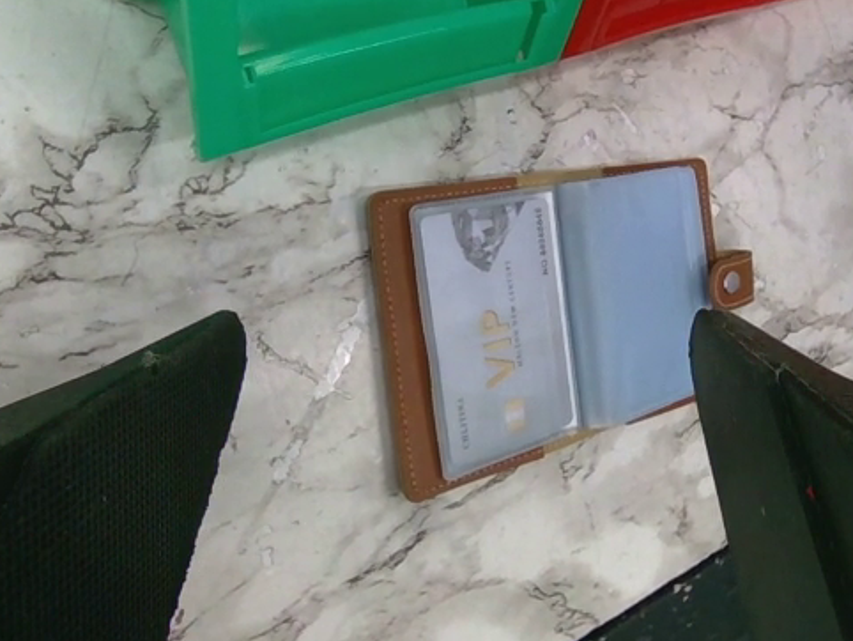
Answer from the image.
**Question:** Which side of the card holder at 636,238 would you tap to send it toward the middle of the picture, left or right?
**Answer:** right

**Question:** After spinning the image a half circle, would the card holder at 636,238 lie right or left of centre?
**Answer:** left

